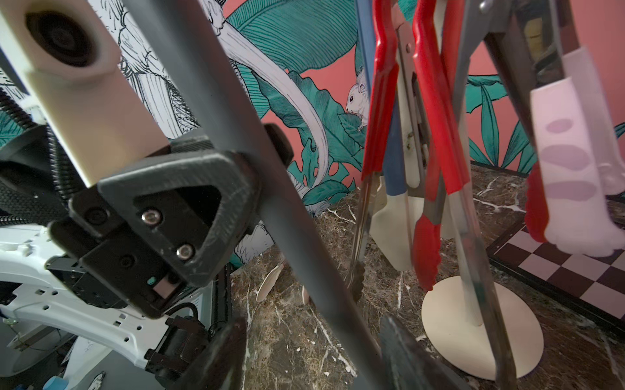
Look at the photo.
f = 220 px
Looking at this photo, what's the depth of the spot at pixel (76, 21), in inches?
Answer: 3.9 in
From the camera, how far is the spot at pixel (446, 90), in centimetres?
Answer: 11.6 cm
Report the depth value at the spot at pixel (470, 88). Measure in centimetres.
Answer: 51.4 cm
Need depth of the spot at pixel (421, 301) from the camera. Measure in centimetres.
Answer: 37.5 cm
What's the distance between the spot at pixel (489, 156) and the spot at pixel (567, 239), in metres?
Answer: 0.542 m
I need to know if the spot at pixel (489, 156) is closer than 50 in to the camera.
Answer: yes
